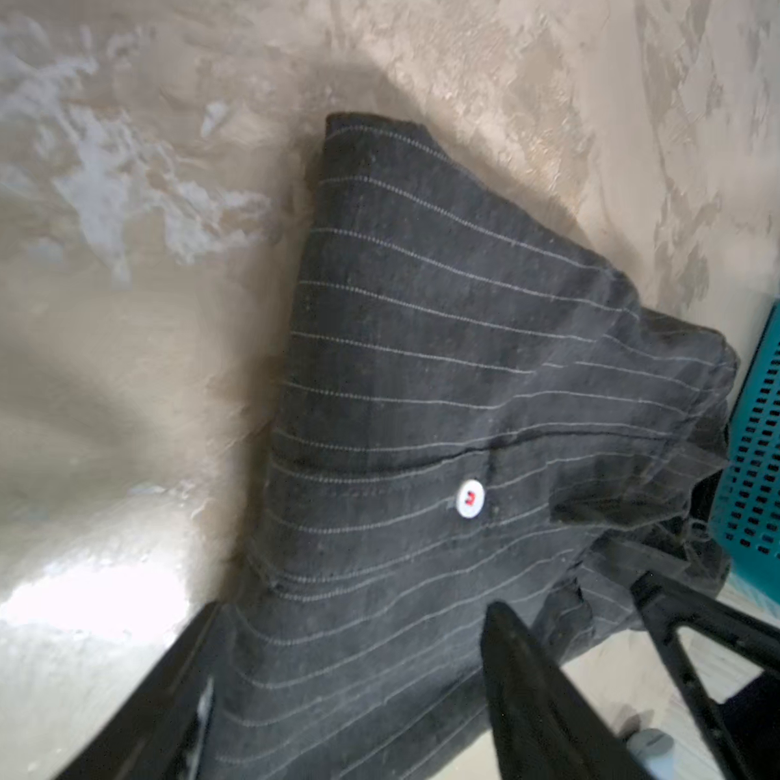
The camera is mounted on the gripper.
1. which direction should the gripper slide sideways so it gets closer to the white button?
Right.
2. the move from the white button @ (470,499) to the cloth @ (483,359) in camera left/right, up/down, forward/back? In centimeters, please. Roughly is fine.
Right: 0 cm, then up: 5 cm, then back: 1 cm.
